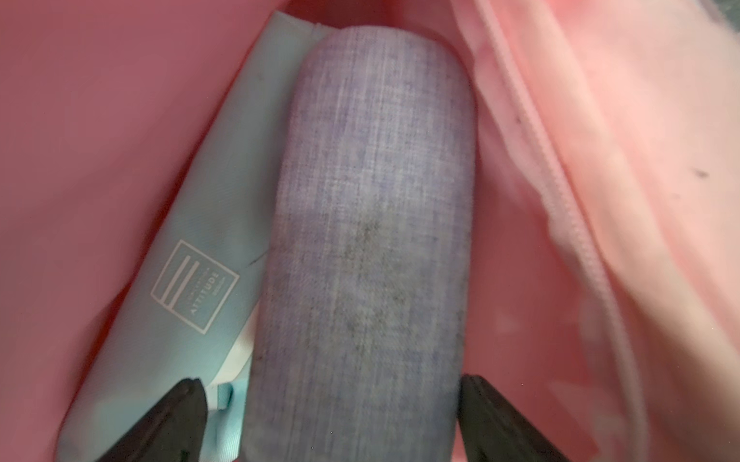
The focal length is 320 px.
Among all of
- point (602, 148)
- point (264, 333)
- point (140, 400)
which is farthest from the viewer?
point (140, 400)

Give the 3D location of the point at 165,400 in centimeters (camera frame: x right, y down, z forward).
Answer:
(-5.1, 3.9, 7.7)

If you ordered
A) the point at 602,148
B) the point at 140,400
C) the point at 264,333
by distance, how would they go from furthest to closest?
the point at 140,400 > the point at 264,333 > the point at 602,148

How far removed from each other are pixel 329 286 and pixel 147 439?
50mm

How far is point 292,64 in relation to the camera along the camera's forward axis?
112 mm

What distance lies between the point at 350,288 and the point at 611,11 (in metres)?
0.084

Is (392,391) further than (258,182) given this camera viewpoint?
No

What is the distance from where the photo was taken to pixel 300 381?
86 millimetres

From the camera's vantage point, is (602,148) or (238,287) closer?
(602,148)

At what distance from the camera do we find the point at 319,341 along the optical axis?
8.6cm

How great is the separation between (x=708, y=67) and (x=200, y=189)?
0.449 ft

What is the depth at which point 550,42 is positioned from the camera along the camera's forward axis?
69 mm

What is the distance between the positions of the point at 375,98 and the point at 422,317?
5.8 centimetres

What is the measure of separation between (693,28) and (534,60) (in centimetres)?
3.4

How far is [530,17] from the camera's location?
0.228 feet

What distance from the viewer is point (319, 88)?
0.094 metres

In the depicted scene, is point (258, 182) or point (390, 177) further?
point (258, 182)

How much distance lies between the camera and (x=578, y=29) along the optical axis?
76 millimetres

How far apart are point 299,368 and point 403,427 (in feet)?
0.098

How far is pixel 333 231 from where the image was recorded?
0.088m

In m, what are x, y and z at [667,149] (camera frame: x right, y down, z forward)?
(0.060, -0.016, 0.073)

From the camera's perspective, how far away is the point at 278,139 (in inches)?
4.43

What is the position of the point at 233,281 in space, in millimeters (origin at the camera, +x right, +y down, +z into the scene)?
(-50, 17, 112)
